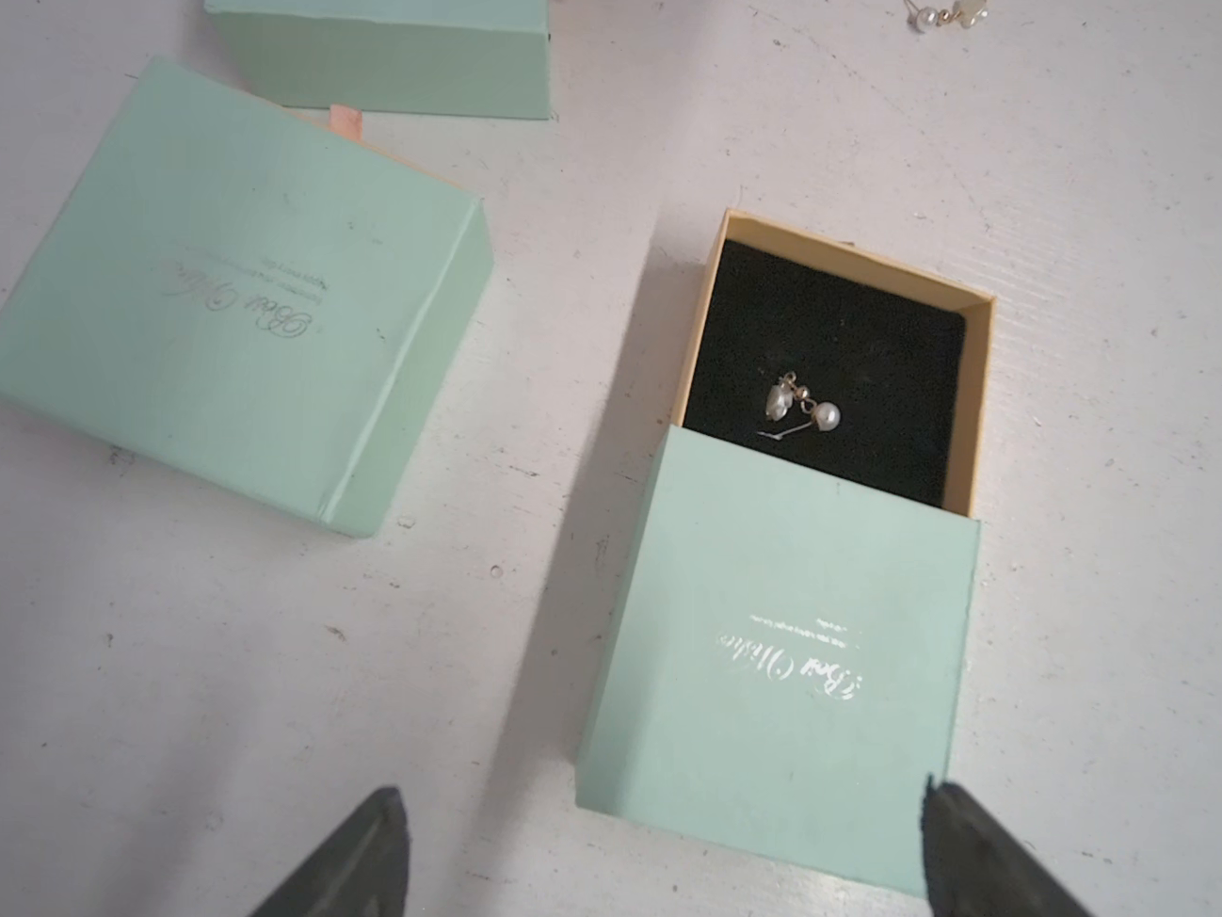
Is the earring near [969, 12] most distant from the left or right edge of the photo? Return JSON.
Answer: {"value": "left"}
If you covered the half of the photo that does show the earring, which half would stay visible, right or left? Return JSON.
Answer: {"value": "left"}
